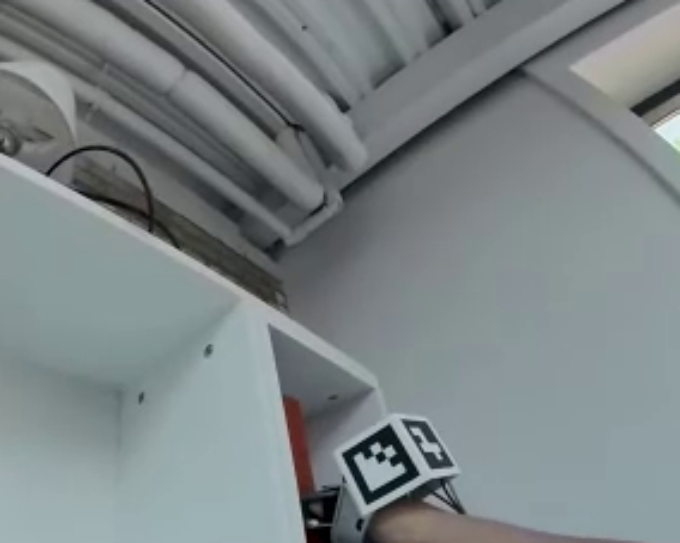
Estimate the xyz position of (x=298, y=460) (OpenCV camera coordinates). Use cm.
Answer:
(-3.7, 20.2, 35.6)

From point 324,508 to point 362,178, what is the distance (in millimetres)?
1175

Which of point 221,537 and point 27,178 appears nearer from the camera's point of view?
point 27,178

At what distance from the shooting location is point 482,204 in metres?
1.043

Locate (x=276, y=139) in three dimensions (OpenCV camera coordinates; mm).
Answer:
(-197, -455, 1264)

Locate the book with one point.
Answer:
[302,472]

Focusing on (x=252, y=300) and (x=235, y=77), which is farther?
(x=235, y=77)

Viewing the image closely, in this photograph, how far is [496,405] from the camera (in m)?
0.755

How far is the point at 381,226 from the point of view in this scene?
3.868 feet

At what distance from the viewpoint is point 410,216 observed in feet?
3.754

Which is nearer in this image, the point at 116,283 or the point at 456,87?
the point at 116,283

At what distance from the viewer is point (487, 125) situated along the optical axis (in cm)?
117.7

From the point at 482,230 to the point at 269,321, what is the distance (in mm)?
793

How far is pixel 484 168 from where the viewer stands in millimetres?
1102

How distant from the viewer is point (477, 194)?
106.7cm

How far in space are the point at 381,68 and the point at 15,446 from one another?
1444 mm

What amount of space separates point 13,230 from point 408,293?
913 millimetres

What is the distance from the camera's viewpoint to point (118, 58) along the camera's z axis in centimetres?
62.6
